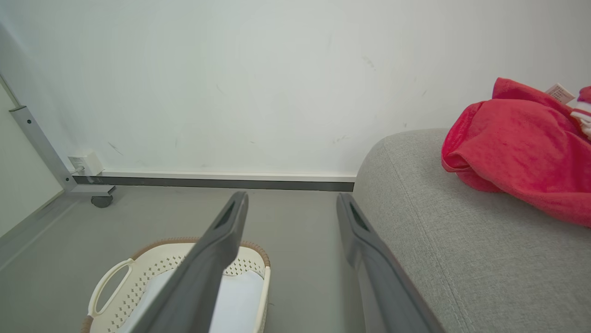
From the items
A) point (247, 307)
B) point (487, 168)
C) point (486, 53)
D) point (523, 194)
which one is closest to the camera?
point (523, 194)

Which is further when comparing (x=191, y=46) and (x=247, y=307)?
(x=191, y=46)

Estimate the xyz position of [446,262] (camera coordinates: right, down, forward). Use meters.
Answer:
(0.154, 0.079, 0.218)

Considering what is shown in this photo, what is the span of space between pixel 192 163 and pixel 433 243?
32.16 inches

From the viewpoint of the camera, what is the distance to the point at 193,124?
2.459ft

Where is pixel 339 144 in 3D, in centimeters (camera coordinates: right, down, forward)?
(15.0, -12.8, 73.3)

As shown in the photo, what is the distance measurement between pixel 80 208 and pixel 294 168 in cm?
83.9

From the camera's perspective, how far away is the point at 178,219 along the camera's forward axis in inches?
30.06

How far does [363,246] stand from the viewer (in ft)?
0.255

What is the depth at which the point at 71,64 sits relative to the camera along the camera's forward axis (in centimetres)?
67.1

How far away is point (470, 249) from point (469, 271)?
2.5cm

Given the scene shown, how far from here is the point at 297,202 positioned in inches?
31.69

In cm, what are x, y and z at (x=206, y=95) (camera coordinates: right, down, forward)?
(-26.7, -26.9, 68.8)

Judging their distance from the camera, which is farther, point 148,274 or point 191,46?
point 191,46

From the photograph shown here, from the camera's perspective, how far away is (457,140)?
26.9 centimetres

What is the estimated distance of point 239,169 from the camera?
0.836 metres

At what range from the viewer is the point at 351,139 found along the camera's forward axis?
71.6 centimetres

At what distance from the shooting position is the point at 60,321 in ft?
1.632

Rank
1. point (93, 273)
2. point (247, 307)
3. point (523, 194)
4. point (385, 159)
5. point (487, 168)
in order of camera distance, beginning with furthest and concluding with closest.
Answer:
point (93, 273) → point (247, 307) → point (385, 159) → point (487, 168) → point (523, 194)

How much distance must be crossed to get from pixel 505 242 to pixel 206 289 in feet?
0.889

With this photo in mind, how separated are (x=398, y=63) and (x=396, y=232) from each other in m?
0.496

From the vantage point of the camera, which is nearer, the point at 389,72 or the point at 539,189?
the point at 539,189

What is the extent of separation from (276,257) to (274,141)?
1.212ft
